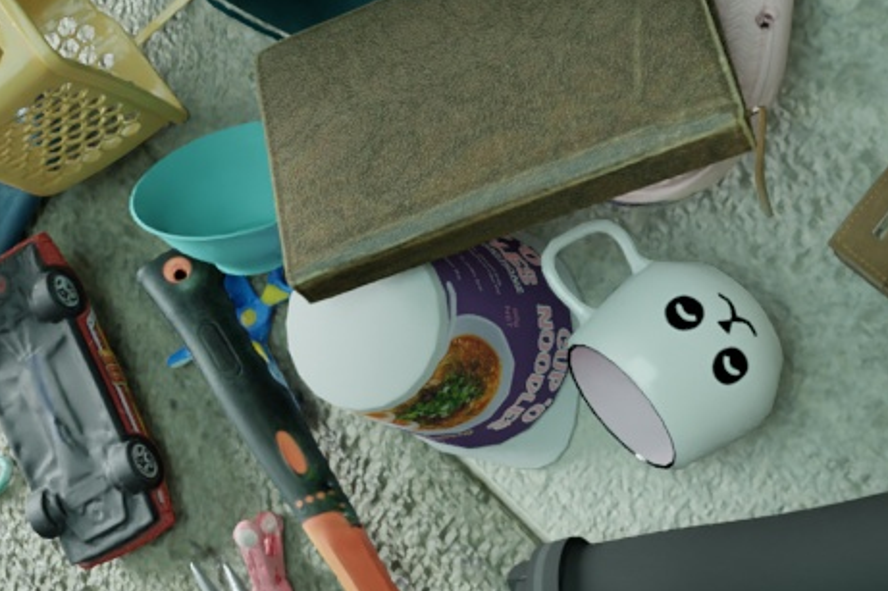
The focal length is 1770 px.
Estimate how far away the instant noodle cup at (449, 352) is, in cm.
85.7
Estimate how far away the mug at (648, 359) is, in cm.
80.8
